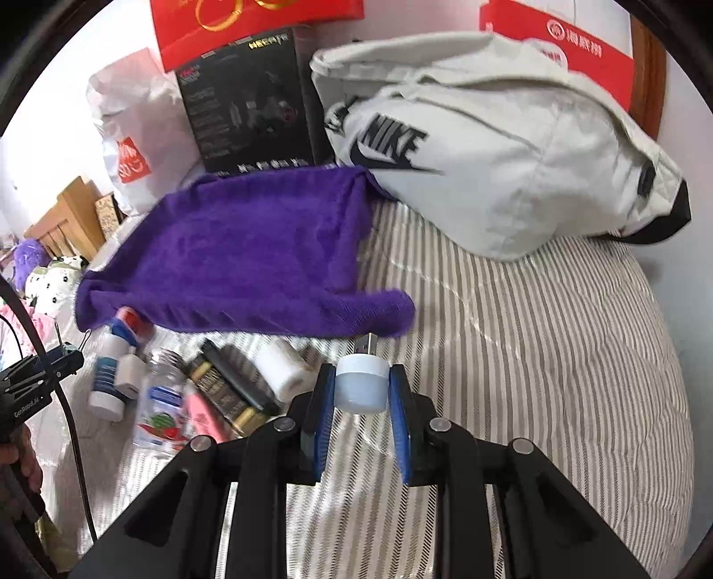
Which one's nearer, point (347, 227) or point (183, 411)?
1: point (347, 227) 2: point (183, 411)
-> 2
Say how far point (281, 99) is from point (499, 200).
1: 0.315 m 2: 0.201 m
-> 1
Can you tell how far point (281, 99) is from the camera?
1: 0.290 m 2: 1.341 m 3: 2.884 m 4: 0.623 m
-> 1
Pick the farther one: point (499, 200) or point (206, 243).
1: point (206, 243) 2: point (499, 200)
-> 1
